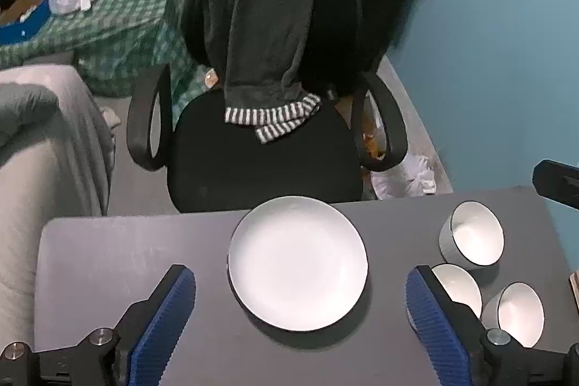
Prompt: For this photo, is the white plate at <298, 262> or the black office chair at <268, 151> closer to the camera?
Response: The white plate, by the look of it.

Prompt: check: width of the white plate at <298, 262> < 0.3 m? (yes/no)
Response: yes

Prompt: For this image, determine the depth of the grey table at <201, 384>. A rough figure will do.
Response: Roughly 33 cm.

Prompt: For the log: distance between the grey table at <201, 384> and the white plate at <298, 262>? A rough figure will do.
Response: That's roughly 20 cm.

